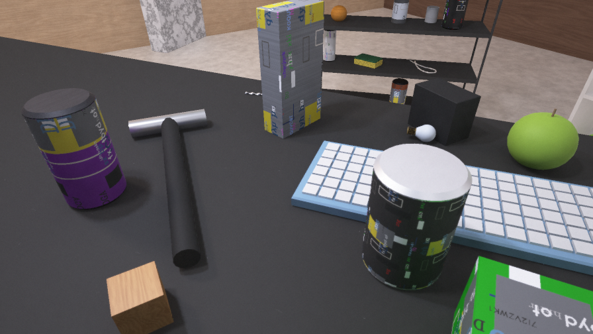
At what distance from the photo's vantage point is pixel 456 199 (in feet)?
0.832

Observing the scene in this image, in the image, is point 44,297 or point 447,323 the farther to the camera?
point 44,297

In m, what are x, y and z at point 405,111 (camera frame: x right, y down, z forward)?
(0.183, -0.094, 0.596)

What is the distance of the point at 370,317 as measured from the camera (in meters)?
0.293

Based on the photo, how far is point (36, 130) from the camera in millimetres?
343

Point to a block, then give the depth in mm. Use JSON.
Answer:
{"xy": [139, 300], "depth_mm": 267}

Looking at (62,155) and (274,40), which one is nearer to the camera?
(62,155)

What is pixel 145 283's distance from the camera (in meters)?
0.279

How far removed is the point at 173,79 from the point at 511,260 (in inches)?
25.60

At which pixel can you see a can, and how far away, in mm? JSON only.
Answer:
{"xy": [413, 214], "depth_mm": 261}

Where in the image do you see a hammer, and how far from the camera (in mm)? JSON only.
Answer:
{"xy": [176, 179], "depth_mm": 407}

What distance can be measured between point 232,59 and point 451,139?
2370mm

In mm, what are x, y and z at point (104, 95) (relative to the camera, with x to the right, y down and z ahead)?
(-358, -134, 664)

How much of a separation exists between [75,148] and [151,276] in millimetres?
167

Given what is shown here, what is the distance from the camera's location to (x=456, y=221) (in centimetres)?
27.4

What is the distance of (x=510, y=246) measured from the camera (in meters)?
0.336

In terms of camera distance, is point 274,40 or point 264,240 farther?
point 274,40

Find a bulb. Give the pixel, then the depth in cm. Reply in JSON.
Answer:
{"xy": [423, 132], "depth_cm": 50.1}

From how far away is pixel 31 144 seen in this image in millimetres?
522

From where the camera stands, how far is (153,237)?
369 millimetres

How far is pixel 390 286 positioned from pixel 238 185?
0.214 meters
